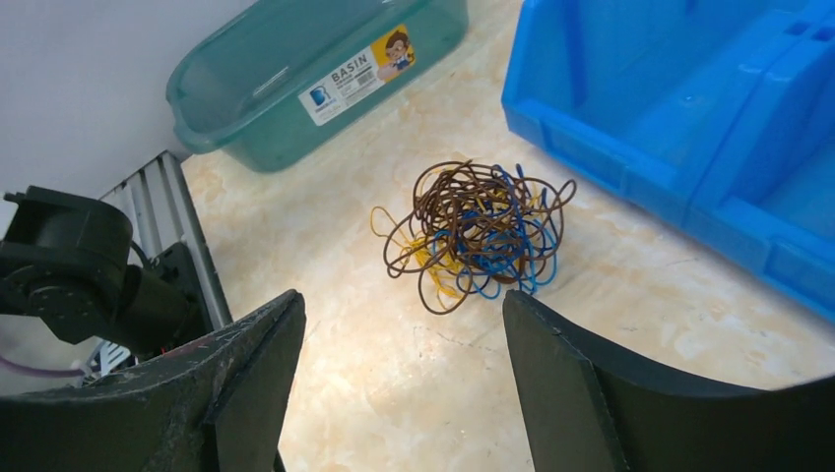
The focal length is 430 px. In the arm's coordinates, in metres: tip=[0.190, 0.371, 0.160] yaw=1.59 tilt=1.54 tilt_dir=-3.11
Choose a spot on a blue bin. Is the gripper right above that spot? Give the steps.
Blue bin: at (671, 92)
Spot straight below the gripper: (493, 412)
Gap right in the picture: about 0.173 m
Gap up in the picture: about 0.220 m
Picture right, in the arm's axes = (cos(yaw), sin(yaw)) = (cos(1.59), sin(1.59)) = (-0.019, 1.000)
Picture up, in the arm's axes = (-sin(yaw), cos(yaw)) = (-1.000, -0.019)
Move = gap right * picture right + gap up * picture up = 0.173 * (-0.019, 1.000) + 0.220 * (-1.000, -0.019) = (-0.223, 0.169) m
Goal = tip + move = (0.190, 0.371) + (-0.223, 0.169) = (-0.033, 0.540) m
Length of the move = sqrt((-0.223)^2 + 0.169^2) = 0.280 m
Lined up (within 0.02 m)? 0.280 >= 0.02, so no
